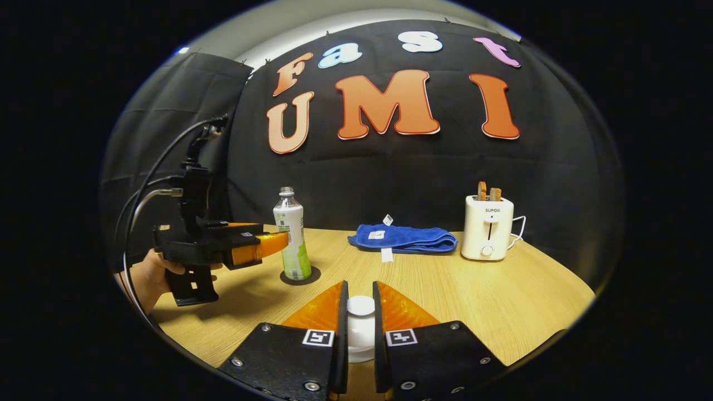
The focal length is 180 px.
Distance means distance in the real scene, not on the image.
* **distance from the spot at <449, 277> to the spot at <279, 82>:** 1228 mm
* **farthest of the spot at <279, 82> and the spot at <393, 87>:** the spot at <279, 82>
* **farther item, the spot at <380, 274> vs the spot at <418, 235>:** the spot at <418, 235>
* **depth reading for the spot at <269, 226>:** 795 mm
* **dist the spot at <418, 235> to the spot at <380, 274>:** 201 mm
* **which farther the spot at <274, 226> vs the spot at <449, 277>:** the spot at <274, 226>
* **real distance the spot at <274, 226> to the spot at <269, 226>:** 25 mm
